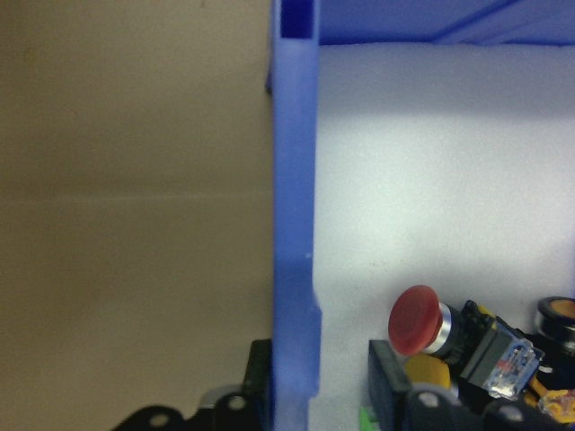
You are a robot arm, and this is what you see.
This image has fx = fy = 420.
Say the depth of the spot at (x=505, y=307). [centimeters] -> About 27.9 centimeters.
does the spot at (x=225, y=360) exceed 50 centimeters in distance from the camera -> Nope.
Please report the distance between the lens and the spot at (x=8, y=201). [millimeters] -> About 227 millimeters.
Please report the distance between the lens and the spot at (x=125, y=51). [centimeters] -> About 21.6 centimeters.
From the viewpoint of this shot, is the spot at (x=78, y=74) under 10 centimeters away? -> Nope.
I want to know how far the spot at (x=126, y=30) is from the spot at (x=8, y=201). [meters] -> About 0.113 meters.
